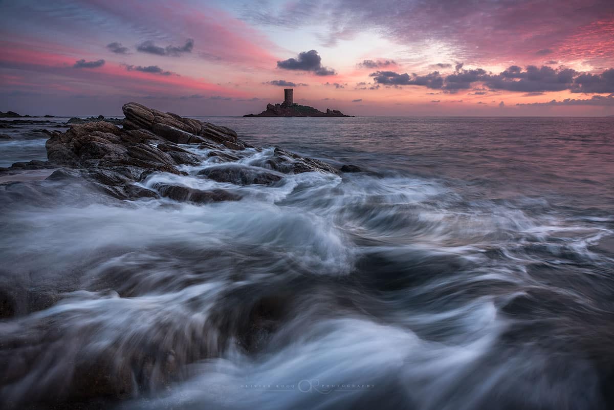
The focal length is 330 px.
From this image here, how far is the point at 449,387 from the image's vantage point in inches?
100

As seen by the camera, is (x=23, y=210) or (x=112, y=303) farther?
(x=23, y=210)

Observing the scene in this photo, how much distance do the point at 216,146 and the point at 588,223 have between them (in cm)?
1475

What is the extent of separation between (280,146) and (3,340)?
915 inches

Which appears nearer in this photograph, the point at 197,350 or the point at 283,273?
the point at 197,350

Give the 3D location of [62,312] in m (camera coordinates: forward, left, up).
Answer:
(2.75, 2.07, -0.91)

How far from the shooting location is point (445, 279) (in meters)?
4.56

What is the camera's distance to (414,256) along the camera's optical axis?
5.37 m

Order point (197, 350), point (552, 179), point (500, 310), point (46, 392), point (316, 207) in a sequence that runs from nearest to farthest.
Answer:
point (46, 392) < point (197, 350) < point (500, 310) < point (316, 207) < point (552, 179)

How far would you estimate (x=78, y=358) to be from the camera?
2305mm

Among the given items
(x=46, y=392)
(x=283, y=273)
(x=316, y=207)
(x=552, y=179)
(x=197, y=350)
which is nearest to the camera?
(x=46, y=392)

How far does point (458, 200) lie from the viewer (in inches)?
378

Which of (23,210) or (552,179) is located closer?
(23,210)

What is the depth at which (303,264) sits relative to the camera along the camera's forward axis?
190 inches

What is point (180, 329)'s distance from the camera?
288 centimetres

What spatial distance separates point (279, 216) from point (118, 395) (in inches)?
192

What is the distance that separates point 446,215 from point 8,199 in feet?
28.4

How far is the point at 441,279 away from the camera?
458cm

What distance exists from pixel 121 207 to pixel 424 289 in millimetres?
5552

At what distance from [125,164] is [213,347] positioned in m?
8.10

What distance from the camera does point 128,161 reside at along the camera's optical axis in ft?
30.7

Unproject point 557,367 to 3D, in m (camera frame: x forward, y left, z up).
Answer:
(2.62, -2.02, -1.31)

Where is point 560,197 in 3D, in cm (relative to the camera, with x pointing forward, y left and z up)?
(987, -767, 22)
